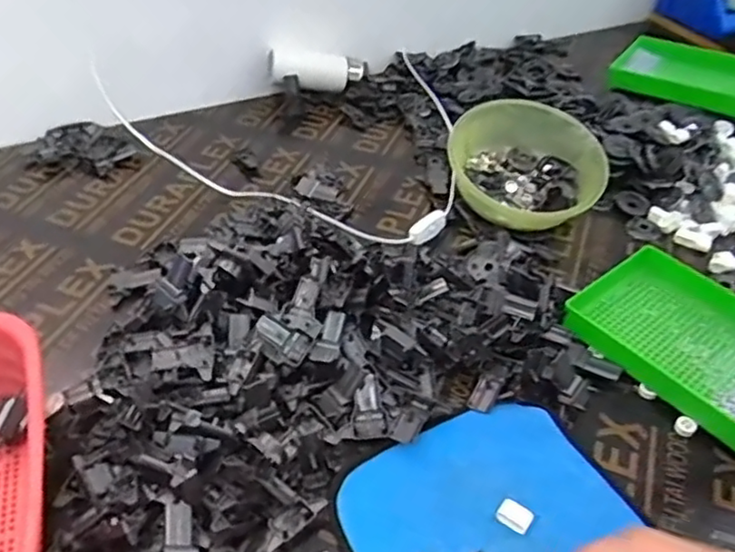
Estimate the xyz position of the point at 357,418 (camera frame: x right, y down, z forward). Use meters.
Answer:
(-0.009, 0.127, 0.575)

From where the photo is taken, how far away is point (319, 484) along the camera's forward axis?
54.7 cm

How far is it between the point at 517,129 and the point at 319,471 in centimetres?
50.8

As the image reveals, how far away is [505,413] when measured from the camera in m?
0.585

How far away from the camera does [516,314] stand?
627 millimetres

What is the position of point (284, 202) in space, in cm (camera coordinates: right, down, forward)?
(-10.4, -9.1, 80.3)

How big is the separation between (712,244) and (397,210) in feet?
1.235

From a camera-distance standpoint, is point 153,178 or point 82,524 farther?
point 153,178

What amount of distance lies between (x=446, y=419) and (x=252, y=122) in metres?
0.604

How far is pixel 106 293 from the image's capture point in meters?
0.699

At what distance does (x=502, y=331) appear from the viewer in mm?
612

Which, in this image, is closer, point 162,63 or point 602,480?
point 602,480

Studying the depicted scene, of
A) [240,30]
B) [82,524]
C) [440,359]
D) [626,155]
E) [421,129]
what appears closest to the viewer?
[82,524]

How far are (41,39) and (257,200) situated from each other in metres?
0.358

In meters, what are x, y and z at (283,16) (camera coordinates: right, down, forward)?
(-0.145, -0.449, 1.111)

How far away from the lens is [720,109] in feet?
3.087

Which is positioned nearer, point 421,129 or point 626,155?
point 626,155

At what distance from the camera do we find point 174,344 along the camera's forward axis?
0.613 m

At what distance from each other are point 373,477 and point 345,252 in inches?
10.36

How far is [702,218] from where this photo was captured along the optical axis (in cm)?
76.9

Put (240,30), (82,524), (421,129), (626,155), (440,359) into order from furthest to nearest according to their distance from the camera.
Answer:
(240,30) → (421,129) → (626,155) → (440,359) → (82,524)

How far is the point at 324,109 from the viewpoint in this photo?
1003mm

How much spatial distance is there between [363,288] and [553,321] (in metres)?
0.196
